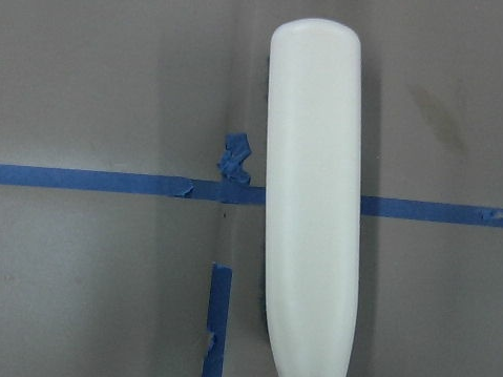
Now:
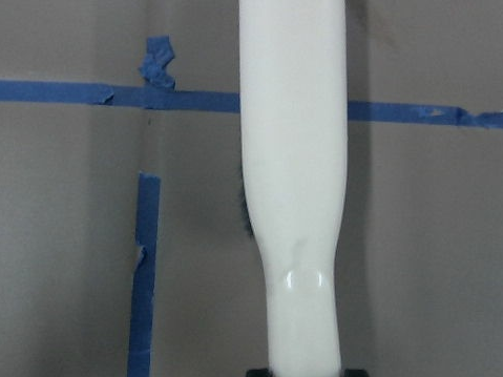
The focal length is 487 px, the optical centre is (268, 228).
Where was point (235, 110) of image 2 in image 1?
hidden
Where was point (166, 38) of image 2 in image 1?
[244, 135]
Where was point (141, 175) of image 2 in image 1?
[214, 266]
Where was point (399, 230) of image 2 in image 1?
[456, 330]
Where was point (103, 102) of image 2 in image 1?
[183, 195]
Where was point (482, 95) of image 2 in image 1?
out of view
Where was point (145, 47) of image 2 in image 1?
[224, 144]
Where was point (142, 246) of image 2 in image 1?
[213, 333]
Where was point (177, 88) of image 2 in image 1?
[252, 184]
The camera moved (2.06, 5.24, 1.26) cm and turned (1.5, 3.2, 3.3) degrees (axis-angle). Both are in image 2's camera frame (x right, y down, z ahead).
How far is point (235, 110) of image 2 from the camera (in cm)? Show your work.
Same point in image 1: hidden, so can't triangulate
Depth by eye ~ 23.6 cm
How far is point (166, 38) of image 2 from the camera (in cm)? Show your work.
Same point in image 1: (244, 135)
Lens distortion: small
Corrected for the turn = (244, 135) rotated by (-1.5, -3.2, -3.3) degrees = (212, 150)
Disparity in y = 150 - 38 = 112 px
Pixels from centre = 150 - 228 = -78 px
Depth = (focal length * move down - pixels from centre * move ahead) / disparity = (487 * 5.24 - (-78) * 1.26) / 112 = (2551.88 - (-98.28)) / 112 = 2650.16 / 112 = 23.7 cm
